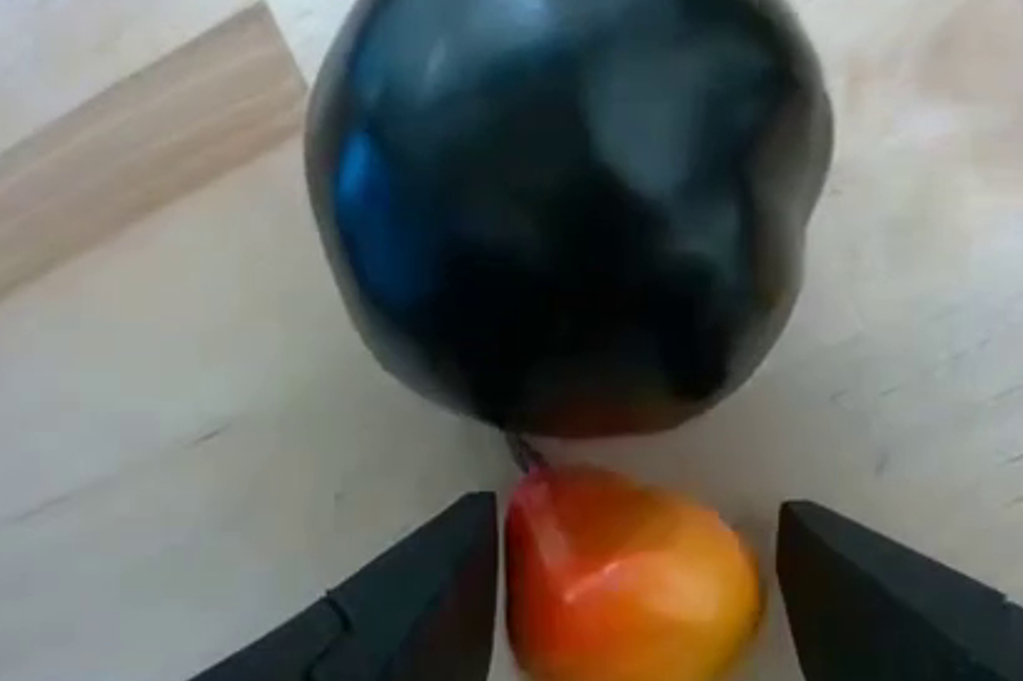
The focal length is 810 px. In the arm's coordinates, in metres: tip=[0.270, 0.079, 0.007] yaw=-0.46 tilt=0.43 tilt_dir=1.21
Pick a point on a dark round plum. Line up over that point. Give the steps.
Dark round plum: at (565, 168)
Where the gripper would land: (640, 529)
Offset right in the image ≈ -0.008 m
Offset up in the image ≈ 0.035 m
Image right, in the arm's axes = (cos(yaw), sin(yaw)) = (cos(-0.46), sin(-0.46)) = (0.896, -0.444)
Image up, in the arm's axes = (-sin(yaw), cos(yaw)) = (0.444, 0.896)
Move = offset right · image right + offset up · image up = -0.008 · (0.896, -0.444) + 0.035 · (0.444, 0.896) = (0.008, 0.035) m
New position = tip + move = (0.270, 0.079) + (0.008, 0.035) = (0.278, 0.114) m
Distance to move = √(0.008² + 0.035²) = 0.036 m
Lined up to begin with (within 0.02 m)? 0.036 ≥ 0.02, so no
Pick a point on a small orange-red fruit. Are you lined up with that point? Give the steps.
Small orange-red fruit: at (535, 594)
Where the gripper would land: (640, 529)
Offset right in the image ≈ -0.013 m
Offset up in the image ≈ -0.007 m
Image right, in the arm's axes = (cos(yaw), sin(yaw)) = (cos(-0.46), sin(-0.46)) = (0.896, -0.444)
Image up, in the arm's axes = (-sin(yaw), cos(yaw)) = (0.444, 0.896)
Move = offset right · image right + offset up · image up = -0.013 · (0.896, -0.444) + (-0.007) · (0.444, 0.896) = (-0.015, -0.001) m
New position = tip + move = (0.270, 0.079) + (-0.015, -0.001) = (0.255, 0.078) m
Distance to move = √((-0.015)² + (-0.001)²) = 0.015 m
Lined up (within 0.02 m)? 0.015 < 0.02, so yes
